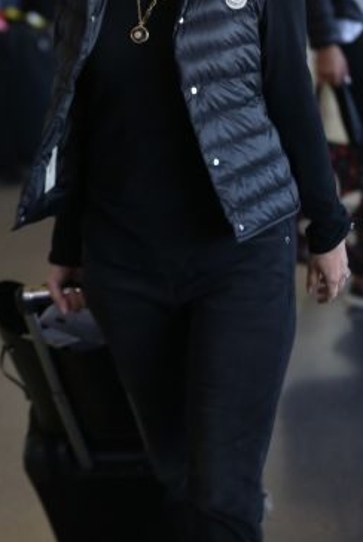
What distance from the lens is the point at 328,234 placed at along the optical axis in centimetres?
342

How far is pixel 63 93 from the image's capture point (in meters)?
3.34

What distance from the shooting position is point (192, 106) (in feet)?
10.5

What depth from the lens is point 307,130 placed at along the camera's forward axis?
11.0ft

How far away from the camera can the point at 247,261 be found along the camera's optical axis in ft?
10.9

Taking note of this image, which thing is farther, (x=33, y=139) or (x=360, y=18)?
(x=33, y=139)

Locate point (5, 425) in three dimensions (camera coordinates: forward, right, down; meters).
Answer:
(5.58, -0.50, 0.44)

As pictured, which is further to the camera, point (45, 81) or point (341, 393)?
point (45, 81)

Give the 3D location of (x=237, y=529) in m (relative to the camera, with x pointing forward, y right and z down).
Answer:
(3.32, 0.09, 0.44)

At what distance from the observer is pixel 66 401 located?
3.86 m

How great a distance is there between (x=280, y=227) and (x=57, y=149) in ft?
1.35

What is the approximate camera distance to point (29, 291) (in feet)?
12.6

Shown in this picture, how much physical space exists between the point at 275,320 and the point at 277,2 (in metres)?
0.54

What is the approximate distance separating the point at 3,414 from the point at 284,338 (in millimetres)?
2403

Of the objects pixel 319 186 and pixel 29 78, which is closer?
pixel 319 186

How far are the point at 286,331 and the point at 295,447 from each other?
186cm

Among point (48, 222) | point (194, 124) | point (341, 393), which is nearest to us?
point (194, 124)

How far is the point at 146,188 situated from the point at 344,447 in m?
2.06

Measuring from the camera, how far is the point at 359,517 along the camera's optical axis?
4.66 m

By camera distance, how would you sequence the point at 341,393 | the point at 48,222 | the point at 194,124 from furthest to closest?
the point at 48,222, the point at 341,393, the point at 194,124

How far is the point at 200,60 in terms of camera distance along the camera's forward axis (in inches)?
127

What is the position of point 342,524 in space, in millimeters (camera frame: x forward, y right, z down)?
(4621, 382, 600)

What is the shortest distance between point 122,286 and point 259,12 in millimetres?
525
